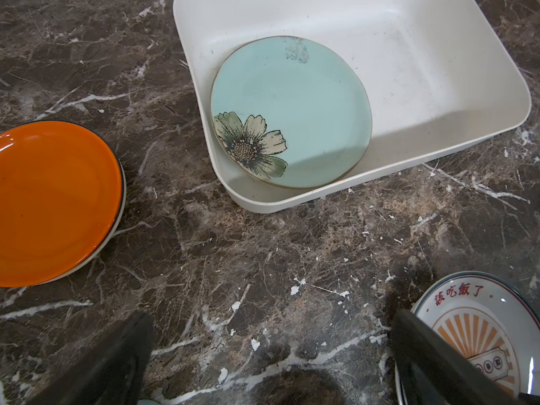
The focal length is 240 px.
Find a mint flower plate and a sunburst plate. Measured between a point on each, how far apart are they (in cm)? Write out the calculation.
Mint flower plate: pixel (295, 109), depth ≈ 30.5 cm
Sunburst plate: pixel (472, 310), depth ≈ 26.6 cm
Gap across the image ≈ 28.8 cm
Depth gap = 30.5 - 26.6 = 3.9 cm
Distance = √(gap across the image² + depth gap²) = √(28.8² + 3.9²) = 29.1 cm
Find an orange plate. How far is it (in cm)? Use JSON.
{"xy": [31, 203], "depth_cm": 24.4}
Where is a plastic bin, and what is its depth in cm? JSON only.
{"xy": [265, 205], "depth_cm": 20.8}
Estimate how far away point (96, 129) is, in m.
0.287
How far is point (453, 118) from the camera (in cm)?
34.4
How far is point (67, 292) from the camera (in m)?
0.241
